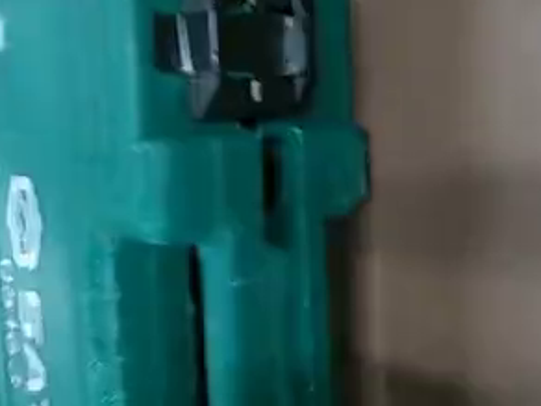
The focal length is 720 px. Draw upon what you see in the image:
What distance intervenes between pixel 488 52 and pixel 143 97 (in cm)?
10.4

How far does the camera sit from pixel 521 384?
0.222 m

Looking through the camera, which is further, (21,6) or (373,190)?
(21,6)

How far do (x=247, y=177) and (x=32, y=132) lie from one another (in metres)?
0.115

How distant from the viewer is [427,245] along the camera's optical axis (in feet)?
0.801

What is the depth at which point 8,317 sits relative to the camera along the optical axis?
1.125 ft

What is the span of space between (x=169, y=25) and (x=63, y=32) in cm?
5.8

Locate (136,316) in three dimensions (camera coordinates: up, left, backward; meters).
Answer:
(-0.040, 0.048, -0.252)

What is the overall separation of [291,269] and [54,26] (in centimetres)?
12.5

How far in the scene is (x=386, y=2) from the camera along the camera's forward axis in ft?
0.806

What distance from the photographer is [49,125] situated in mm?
273

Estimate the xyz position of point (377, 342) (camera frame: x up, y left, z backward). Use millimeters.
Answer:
(-51, -39, -267)

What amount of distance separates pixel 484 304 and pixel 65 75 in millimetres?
163

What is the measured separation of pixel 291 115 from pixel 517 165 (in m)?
0.072

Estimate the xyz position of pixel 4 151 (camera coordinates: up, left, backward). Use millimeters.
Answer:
(24, 124, -325)

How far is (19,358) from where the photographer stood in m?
0.334

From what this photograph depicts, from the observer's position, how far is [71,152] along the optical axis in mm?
257

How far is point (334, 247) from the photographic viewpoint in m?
0.280

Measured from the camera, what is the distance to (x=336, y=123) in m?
0.248

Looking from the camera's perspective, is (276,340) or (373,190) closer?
(276,340)

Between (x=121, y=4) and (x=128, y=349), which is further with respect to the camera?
(x=128, y=349)

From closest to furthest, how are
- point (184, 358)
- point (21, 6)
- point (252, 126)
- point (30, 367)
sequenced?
point (252, 126)
point (184, 358)
point (21, 6)
point (30, 367)

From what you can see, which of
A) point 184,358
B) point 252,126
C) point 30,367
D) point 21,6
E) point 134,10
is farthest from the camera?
point 30,367
